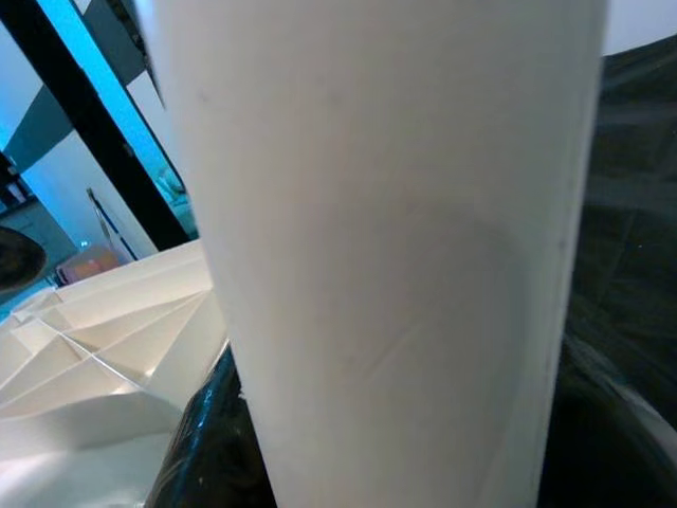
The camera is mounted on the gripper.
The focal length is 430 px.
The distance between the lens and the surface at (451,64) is 0.04 m.
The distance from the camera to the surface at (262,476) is 0.06 m.
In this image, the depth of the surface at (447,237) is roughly 0.05 m.
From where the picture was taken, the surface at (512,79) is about 0.04 m away.
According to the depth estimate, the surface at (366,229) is 0.05 m from the camera.
